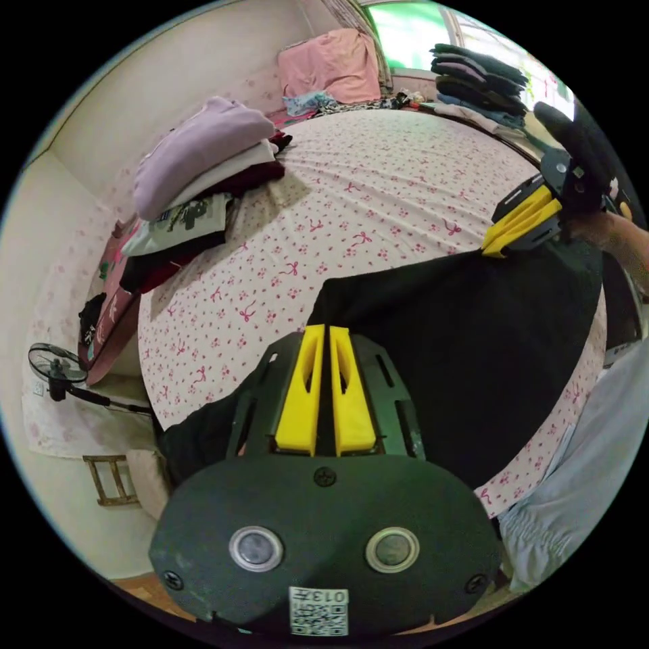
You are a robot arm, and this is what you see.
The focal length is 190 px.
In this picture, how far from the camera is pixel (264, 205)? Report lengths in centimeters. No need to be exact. About 37 centimeters.
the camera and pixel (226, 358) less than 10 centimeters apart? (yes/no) no
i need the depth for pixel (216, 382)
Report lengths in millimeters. Depth: 268 millimeters.
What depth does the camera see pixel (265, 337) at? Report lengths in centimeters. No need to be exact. It's 27 centimeters away.
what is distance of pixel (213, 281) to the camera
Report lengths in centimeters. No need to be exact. Around 34 centimeters.
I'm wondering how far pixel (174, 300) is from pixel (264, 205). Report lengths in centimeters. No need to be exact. It's about 31 centimeters.
